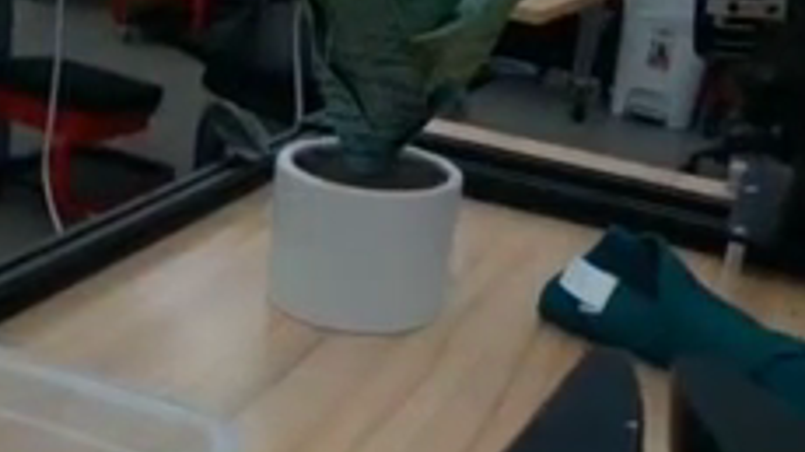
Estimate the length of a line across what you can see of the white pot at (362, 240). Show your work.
Actual size ≈ 8.9 cm
Edges: (273, 231), (448, 246)
Apparent size = sqrt((448 - 273)^2 + (246 - 231)^2) = 176 px
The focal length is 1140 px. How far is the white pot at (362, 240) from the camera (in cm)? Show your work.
Depth = focal length * actual size / apparent size = 1140 * 8.9 / 176 = 57.6 cm
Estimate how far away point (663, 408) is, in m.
0.55
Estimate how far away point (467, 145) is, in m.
0.88
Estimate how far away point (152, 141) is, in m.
3.35
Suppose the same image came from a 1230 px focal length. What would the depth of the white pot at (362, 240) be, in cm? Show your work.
Depth = focal length * actual size / apparent size = 1230 * 8.9 / 176 = 62.2 cm
